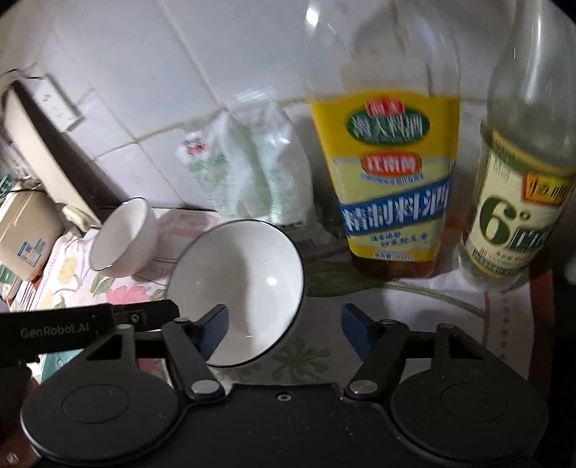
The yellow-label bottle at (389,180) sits 132 mm from the camera.
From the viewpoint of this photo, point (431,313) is 186 mm away.
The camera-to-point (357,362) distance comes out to 189 mm.
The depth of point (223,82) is 184 mm.
